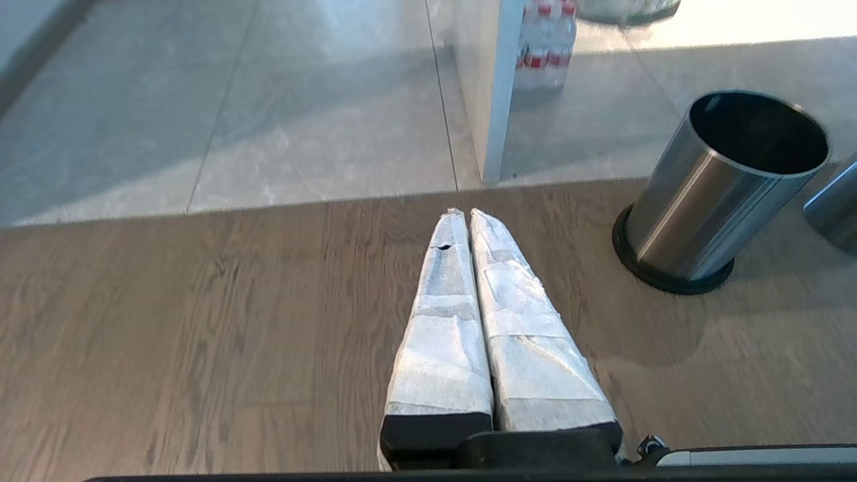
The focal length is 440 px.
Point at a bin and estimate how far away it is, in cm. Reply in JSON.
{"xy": [745, 152], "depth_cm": 75.2}
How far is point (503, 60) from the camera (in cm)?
75.2
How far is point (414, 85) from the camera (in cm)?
124.5
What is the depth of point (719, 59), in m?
1.296
